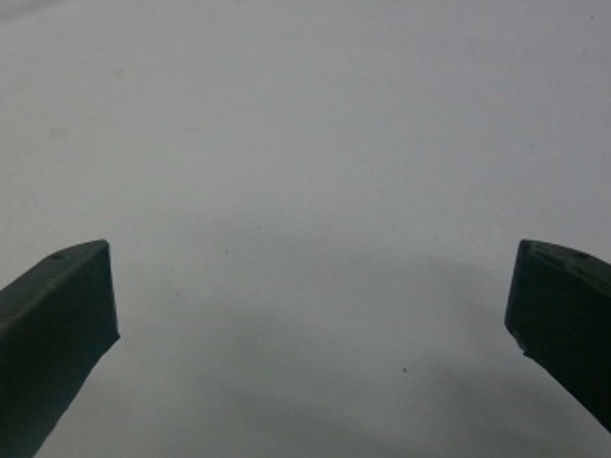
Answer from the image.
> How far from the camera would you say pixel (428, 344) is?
I'd say 11.9 centimeters.
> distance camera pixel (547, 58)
It's 19.1 centimeters away.
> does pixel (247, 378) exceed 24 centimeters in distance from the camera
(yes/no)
No.
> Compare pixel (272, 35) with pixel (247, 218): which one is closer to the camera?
Pixel (247, 218) is nearer.
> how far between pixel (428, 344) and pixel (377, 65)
It comes to 12.8 centimeters.
